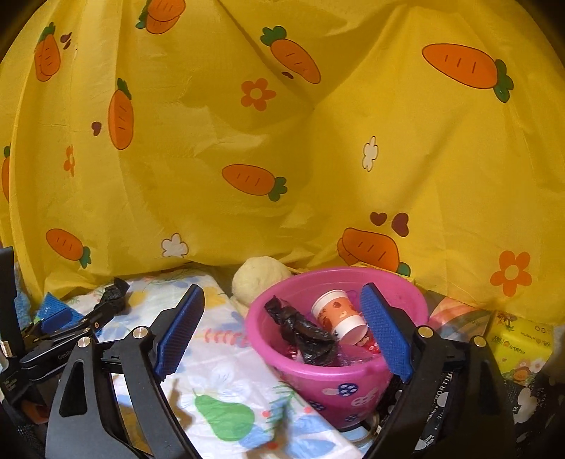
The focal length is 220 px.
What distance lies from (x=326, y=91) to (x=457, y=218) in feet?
1.309

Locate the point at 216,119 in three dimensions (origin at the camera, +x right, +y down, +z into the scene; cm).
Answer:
(-15.8, -27.8, 47.5)

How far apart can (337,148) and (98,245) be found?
2.091 feet

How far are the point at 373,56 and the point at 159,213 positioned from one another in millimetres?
549

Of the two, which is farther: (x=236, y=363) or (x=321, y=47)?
(x=321, y=47)

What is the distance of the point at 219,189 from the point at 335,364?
0.468 meters

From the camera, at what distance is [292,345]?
0.271 metres

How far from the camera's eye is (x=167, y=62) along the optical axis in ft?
1.205

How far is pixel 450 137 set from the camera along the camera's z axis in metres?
0.247

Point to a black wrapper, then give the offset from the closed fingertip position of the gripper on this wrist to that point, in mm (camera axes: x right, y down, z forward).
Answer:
(303, 335), offset (29, 101, 136)

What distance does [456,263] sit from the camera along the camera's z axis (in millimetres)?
297

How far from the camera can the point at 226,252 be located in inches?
21.14

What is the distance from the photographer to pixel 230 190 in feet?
1.799

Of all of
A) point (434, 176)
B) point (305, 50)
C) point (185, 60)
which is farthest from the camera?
point (185, 60)

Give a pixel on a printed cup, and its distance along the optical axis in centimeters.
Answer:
[340,316], 30.9 centimeters

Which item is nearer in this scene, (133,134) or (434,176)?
(434,176)

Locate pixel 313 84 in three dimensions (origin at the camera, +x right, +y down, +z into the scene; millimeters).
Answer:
(78, -349, 430)

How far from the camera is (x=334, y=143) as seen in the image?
482mm

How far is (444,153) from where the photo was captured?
26.8 cm
